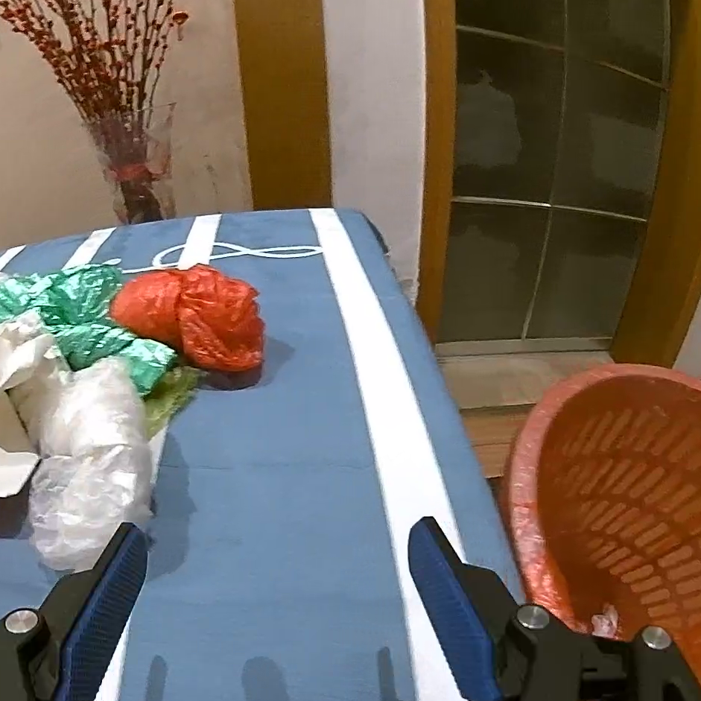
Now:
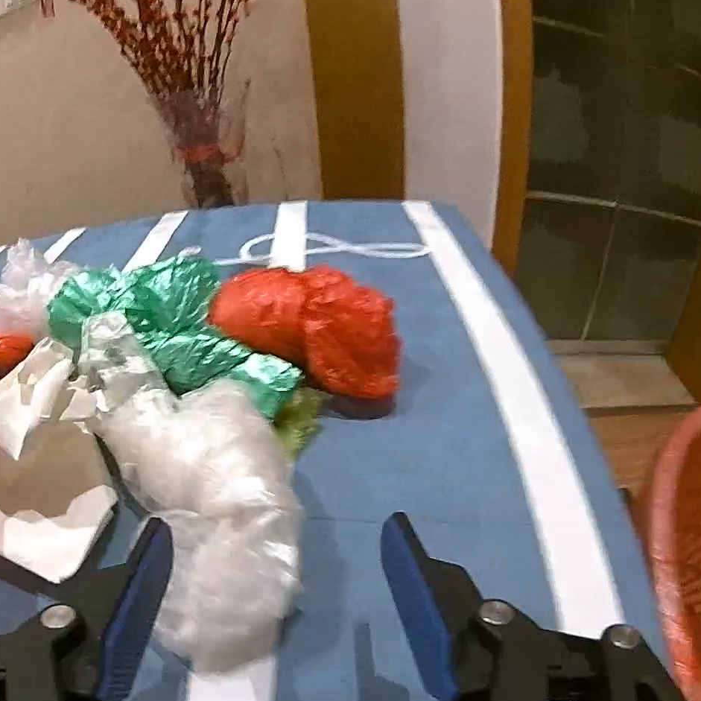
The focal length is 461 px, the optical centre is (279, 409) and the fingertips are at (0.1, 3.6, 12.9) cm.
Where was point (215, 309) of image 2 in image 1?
[114, 305]
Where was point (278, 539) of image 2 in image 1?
[121, 469]
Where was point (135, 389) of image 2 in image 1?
[44, 371]
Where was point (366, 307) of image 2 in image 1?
[230, 295]
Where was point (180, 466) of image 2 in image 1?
[61, 423]
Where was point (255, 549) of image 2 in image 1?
[104, 477]
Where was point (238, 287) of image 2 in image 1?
[133, 287]
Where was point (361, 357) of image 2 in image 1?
[226, 336]
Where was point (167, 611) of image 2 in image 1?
[42, 532]
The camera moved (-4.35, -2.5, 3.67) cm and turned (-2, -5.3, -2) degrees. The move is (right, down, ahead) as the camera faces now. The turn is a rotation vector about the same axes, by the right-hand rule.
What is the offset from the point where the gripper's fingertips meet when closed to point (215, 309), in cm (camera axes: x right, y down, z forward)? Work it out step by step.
In image 1: (114, 305)
Lens distortion: too large to triangulate
Estimated depth ~ 23.8 cm
Right of the camera ~ -3.4 cm
Down from the camera ~ -5.3 cm
From the fingertips = (right, down, depth) - fingertips = (-3.4, -5.3, 23.8) - (0.1, 3.6, 12.9) = (-3.5, -8.9, 10.9) cm
Would the fingertips close on that exact spot? no
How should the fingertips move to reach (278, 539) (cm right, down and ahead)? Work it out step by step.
In image 1: (121, 469)
Lens distortion: too large to triangulate
Estimated depth ~ 13.6 cm
Right of the camera ~ 0.0 cm
Down from the camera ~ 4.0 cm
From the fingertips = (right, down, depth) - fingertips = (0.0, 4.0, 13.6) - (0.1, 3.6, 12.9) = (-0.1, 0.4, 0.7) cm
Would the fingertips close on that exact spot? maybe
